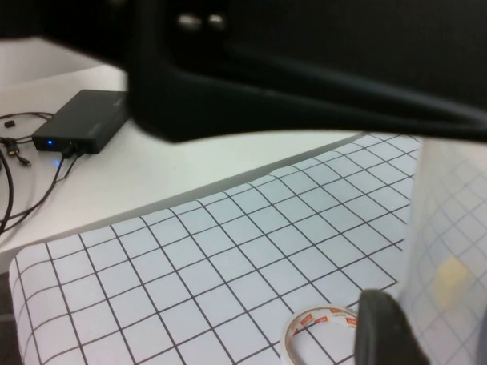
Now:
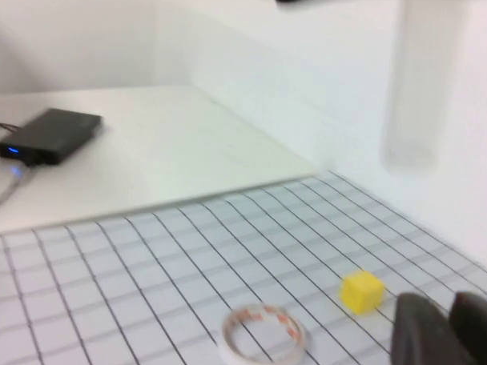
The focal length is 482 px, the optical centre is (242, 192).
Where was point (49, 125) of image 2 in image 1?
[83, 109]
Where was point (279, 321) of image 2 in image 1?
[348, 324]
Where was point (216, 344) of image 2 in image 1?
[280, 358]
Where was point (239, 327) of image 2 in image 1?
[304, 335]
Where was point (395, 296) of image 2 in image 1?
[480, 280]
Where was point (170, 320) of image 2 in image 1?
[227, 331]
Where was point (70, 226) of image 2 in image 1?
[114, 225]
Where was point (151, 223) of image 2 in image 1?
[197, 213]
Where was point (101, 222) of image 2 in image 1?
[145, 217]
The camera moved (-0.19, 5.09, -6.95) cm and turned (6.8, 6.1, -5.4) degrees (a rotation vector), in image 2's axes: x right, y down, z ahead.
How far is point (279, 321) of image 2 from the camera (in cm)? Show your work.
In image 1: (348, 324)
Lens distortion: small
Without the rotation = (348, 324) rotated by (-6.8, -6.1, 5.4) degrees = (283, 392)
Parallax in y = 392 − 321 = 71 px
Pixels from centre = 392 − 192 = 200 px
Depth = (focal length × move down − pixels from centre × move ahead) ÷ parallax = (482 × 5.09 − 200 × (-6.95)) ÷ 71 = (2453.38 − (-1390)) ÷ 71 = 3843.38 ÷ 71 = 54.1 cm
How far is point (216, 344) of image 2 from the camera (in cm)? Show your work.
In image 1: (280, 358)
Lens distortion: small
Without the rotation = (280, 358) rotated by (-6.8, -6.1, 5.4) degrees = (210, 425)
Parallax in y = 425 − 344 = 81 px
Pixels from centre = 425 − 192 = 233 px
Depth = (focal length × move down − pixels from centre × move ahead) ÷ parallax = (482 × 5.09 − 233 × (-6.95)) ÷ 81 = (2453.38 − (-1619.35)) ÷ 81 = 4072.73 ÷ 81 = 50.3 cm
